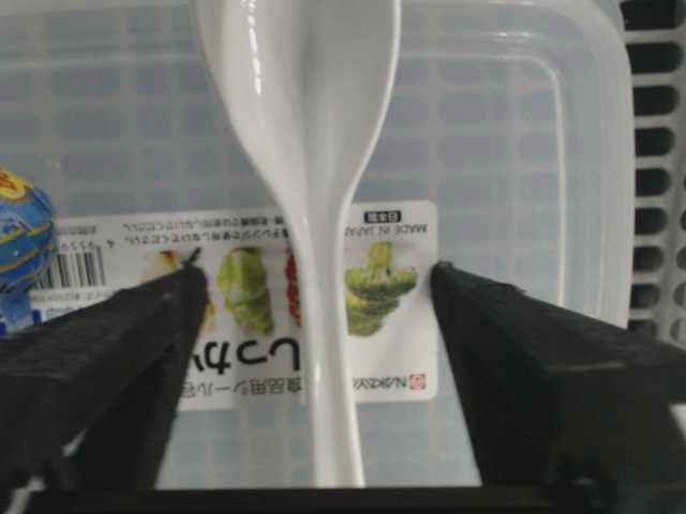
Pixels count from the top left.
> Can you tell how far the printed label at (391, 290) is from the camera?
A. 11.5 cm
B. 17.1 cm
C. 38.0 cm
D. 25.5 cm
B
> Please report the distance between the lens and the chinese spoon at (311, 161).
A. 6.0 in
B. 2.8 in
A
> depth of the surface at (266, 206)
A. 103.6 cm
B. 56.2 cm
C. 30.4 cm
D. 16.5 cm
D
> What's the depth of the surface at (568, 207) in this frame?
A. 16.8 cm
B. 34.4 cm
A
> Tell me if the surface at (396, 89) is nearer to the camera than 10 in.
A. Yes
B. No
A
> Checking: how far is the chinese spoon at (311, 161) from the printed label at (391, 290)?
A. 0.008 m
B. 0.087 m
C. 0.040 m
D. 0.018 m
C
